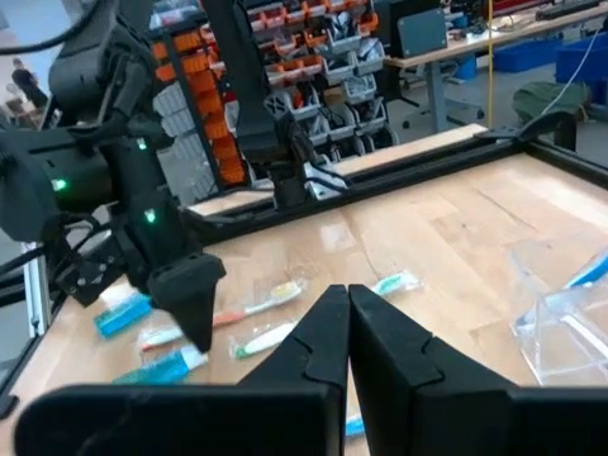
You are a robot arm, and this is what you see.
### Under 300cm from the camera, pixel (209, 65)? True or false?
True

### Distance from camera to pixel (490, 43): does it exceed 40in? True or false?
True

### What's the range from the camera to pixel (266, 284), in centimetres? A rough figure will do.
49cm

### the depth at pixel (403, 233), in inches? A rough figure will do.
20in

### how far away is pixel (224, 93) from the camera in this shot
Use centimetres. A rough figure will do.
245cm

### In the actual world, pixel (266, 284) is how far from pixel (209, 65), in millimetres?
2181mm

